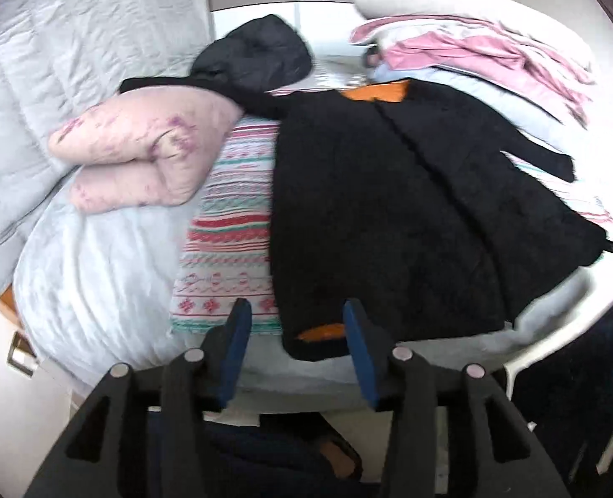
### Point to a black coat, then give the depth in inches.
(391, 212), 12.4 inches

